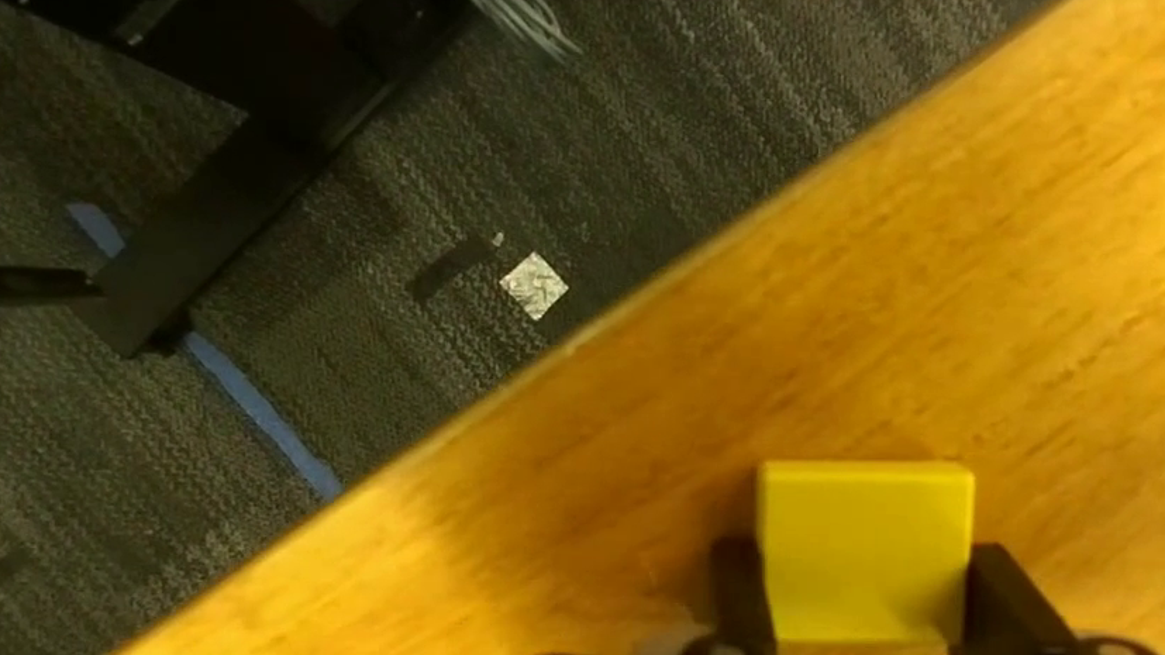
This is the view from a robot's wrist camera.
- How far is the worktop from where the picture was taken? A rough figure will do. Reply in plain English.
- It's about 0.17 m away.
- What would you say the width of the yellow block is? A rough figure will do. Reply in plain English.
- Around 0.03 m across.
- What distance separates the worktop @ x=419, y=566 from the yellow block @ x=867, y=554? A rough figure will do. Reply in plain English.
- 0.07 m or so.
